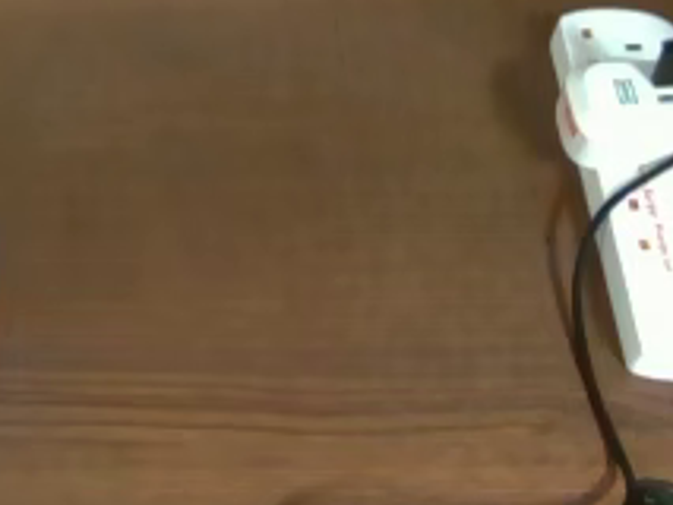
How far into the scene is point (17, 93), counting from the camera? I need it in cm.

58.2 centimetres

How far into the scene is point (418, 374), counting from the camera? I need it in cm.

52.5 centimetres

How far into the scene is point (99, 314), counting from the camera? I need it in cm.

52.3 centimetres

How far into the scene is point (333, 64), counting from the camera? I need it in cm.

60.8 centimetres

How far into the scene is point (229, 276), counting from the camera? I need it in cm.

54.0 centimetres

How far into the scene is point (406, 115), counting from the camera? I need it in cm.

59.6 centimetres

